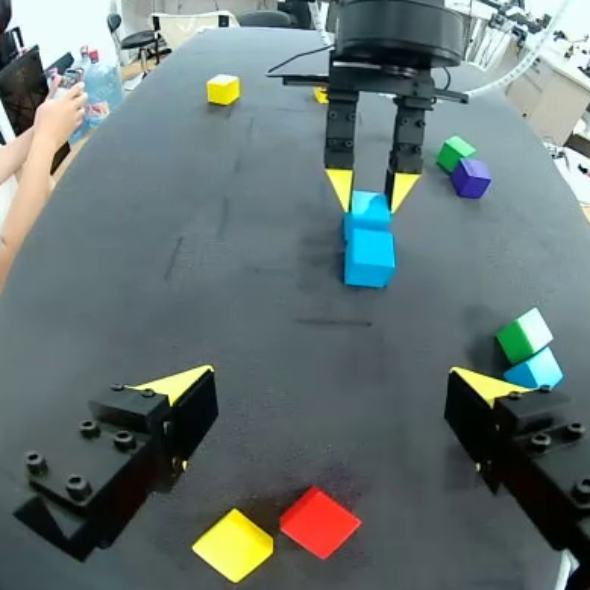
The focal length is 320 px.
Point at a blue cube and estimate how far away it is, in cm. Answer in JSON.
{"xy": [370, 249], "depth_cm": 22.4}
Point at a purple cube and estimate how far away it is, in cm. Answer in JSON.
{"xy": [472, 176], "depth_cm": 29.4}
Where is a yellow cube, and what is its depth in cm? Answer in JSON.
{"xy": [222, 88], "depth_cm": 34.3}
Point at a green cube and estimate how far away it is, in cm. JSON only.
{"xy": [525, 335], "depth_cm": 20.1}
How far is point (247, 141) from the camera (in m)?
0.322
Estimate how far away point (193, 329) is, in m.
0.200
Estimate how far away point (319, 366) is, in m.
0.200
